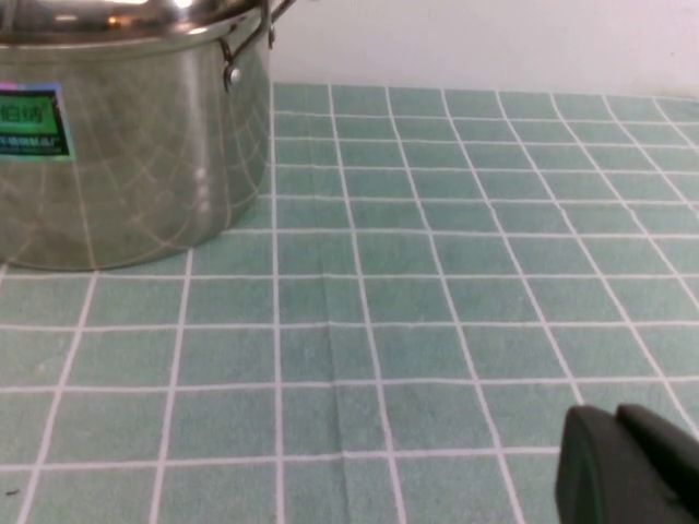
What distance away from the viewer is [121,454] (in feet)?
0.904

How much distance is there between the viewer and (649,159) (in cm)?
51.5

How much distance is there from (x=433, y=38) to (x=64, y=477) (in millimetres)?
434

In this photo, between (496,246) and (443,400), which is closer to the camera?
(443,400)

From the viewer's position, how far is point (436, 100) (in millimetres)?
556

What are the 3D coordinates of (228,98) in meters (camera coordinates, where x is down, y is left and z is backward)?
(-0.093, 0.062, -0.348)

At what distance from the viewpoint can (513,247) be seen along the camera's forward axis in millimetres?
413

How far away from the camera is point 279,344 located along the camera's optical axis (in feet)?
1.084

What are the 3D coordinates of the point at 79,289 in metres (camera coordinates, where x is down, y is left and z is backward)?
(0.007, 0.139, -0.347)

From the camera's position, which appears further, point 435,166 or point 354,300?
point 435,166

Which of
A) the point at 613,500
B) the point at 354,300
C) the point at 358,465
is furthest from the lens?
the point at 354,300

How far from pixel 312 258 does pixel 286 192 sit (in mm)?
69

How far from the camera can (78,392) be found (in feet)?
0.975

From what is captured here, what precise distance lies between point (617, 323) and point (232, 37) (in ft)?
0.834

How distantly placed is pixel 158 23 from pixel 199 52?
22 millimetres

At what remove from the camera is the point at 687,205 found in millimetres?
470

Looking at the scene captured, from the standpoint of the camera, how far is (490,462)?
0.291 meters

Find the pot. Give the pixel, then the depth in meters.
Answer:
(121,153), 0.322 meters
